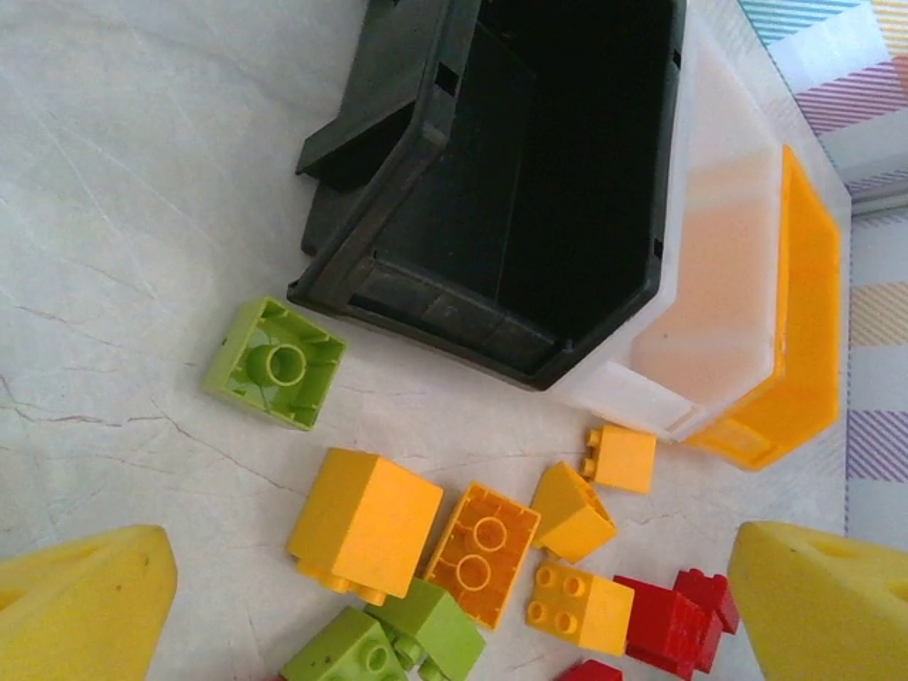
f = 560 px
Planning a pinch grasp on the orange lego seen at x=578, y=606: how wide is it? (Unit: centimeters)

Around 3.0 centimeters

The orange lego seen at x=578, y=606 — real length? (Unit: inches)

Around 1.9 inches

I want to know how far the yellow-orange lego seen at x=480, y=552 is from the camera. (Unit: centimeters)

Around 22.2 centimeters

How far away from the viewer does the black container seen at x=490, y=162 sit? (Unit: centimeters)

Around 26.6 centimeters

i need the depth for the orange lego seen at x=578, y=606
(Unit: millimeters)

Around 252 millimeters

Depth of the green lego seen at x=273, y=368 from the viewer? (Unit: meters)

Around 0.176 meters

